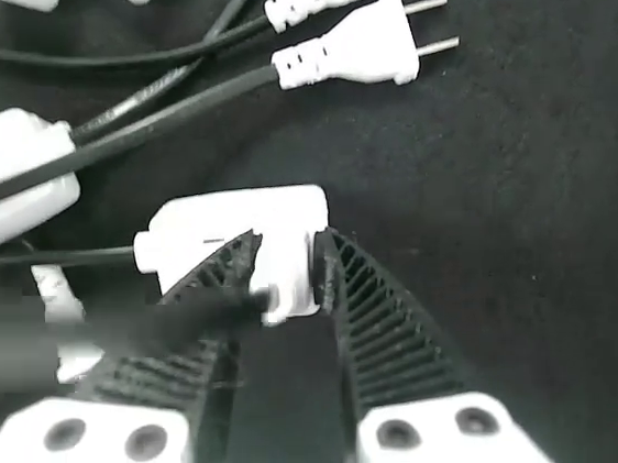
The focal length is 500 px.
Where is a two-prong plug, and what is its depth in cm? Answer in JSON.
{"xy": [349, 55], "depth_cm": 12.2}
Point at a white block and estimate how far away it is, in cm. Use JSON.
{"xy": [217, 230], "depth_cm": 13.3}
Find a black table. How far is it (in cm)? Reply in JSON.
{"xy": [541, 155], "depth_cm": 12.7}
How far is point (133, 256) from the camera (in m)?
0.138
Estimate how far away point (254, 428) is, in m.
0.146
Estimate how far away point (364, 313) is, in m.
0.102
